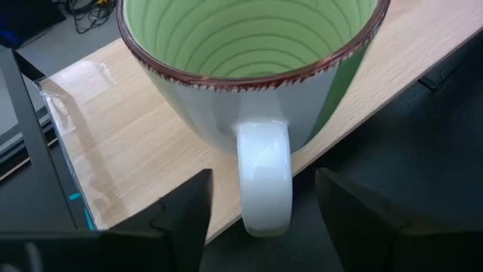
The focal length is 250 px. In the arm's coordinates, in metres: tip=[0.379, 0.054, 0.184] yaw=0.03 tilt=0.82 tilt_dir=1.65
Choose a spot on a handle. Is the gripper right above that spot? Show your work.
Handle: pixel (262, 136)
Where the gripper would land: (266, 181)
Error right in the image ≈ -0.002 m
Error up in the image ≈ 0.001 m
Image right, in the arm's axes = (cos(yaw), sin(yaw)) = (cos(0.03), sin(0.03)) = (1.000, 0.030)
Image up, in the arm's axes = (-sin(yaw), cos(yaw)) = (-0.030, 1.000)
Move = error right * image right + error up * image up = -0.002 * (1.000, 0.030) + 0.001 * (-0.030, 1.000) = (-0.002, 0.001) m
Goal = tip + move = (0.379, 0.054) + (-0.002, 0.001) = (0.377, 0.055) m
Distance to move = sqrt((-0.002)^2 + 0.001^2) = 0.002 m
Lined up (within 0.02 m)? 0.002 < 0.02, so yes
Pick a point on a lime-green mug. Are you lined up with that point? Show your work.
Lime-green mug: pixel (250, 61)
Where the gripper would land: (266, 181)
Error right in the image ≈ -0.005 m
Error up in the image ≈ 0.064 m
Image right, in the arm's axes = (cos(yaw), sin(yaw)) = (cos(0.03), sin(0.03)) = (1.000, 0.030)
Image up, in the arm's axes = (-sin(yaw), cos(yaw)) = (-0.030, 1.000)
Move = error right * image right + error up * image up = -0.005 * (1.000, 0.030) + 0.064 * (-0.030, 1.000) = (-0.007, 0.064) m
Goal = tip + move = (0.379, 0.054) + (-0.007, 0.064) = (0.372, 0.118) m
Distance to move = sqrt((-0.007)^2 + 0.064^2) = 0.064 m
Lined up (within 0.02 m)? 0.064 >= 0.02, so no
